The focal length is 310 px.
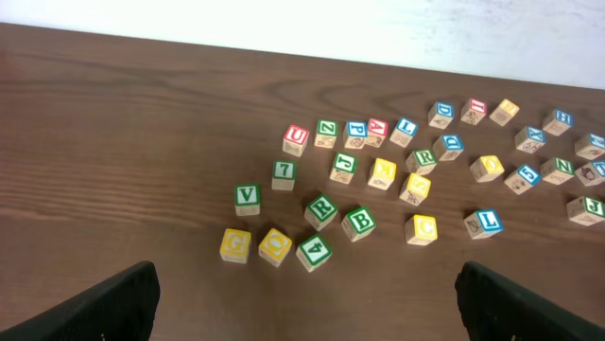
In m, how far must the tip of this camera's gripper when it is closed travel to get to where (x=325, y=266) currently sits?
0.303

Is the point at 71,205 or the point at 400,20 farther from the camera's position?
the point at 400,20

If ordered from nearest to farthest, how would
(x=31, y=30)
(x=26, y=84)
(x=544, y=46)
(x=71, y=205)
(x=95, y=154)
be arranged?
(x=71, y=205) → (x=95, y=154) → (x=26, y=84) → (x=31, y=30) → (x=544, y=46)

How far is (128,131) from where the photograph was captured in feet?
1.473

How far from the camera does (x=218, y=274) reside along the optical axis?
363mm

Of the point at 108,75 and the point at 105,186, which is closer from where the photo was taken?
the point at 105,186

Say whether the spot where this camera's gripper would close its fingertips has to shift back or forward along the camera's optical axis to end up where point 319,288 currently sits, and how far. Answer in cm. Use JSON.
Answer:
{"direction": "forward", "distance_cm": 27.4}

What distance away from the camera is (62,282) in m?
0.336

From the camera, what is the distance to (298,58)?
1.903 ft

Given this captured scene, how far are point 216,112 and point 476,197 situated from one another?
0.426 metres

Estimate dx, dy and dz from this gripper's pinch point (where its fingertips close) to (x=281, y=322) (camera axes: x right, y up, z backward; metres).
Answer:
(-0.025, -0.137, -0.250)

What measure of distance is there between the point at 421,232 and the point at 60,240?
439 millimetres

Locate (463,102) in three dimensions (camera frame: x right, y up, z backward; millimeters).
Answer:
(300, 128, -577)

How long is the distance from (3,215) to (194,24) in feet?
1.282

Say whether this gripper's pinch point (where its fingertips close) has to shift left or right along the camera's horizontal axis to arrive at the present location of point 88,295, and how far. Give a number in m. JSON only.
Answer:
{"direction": "left", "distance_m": 0.049}

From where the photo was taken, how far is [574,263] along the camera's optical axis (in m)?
0.432

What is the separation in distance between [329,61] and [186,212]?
15.00 inches

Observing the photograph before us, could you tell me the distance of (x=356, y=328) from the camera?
35.2 cm

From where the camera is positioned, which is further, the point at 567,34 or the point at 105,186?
the point at 567,34

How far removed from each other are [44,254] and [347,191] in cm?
37.8

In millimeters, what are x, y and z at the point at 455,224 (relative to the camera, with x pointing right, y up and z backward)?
(216, -78, -439)

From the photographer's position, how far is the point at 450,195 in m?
0.464

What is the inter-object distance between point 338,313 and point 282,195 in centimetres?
16.5

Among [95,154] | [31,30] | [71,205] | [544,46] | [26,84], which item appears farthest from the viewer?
[544,46]

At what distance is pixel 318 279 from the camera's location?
0.375 m

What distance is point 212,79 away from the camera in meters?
0.524

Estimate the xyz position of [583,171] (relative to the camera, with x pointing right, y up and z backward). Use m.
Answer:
(0.467, -0.002, -0.508)
